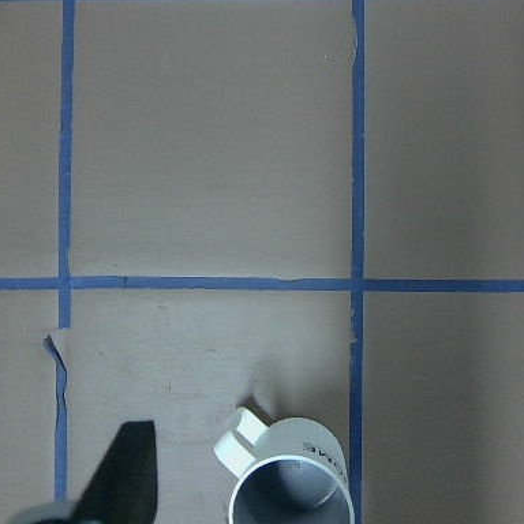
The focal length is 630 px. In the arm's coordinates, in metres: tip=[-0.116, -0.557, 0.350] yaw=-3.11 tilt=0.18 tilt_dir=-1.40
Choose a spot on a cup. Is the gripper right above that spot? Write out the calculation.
Cup: at (284, 501)
Spot straight below the gripper: (327, 309)
Error right in the picture ≈ -0.038 m
Error up in the picture ≈ -0.154 m
Picture right, in the arm's axes = (cos(yaw), sin(yaw)) = (cos(-3.11), sin(-3.11)) = (-1.000, -0.032)
Picture up, in the arm's axes = (-sin(yaw), cos(yaw)) = (0.032, -1.000)
Move = error right × picture right + error up × picture up = -0.038 × (-1.000, -0.032) + (-0.154) × (0.032, -1.000) = (0.033, 0.155) m
Goal = tip + move = (-0.116, -0.557) + (0.033, 0.155) = (-0.083, -0.402) m
Length of the move = √(0.033² + 0.155²) = 0.158 m
Lined up (within 0.02 m)? 0.158 ≥ 0.02, so no
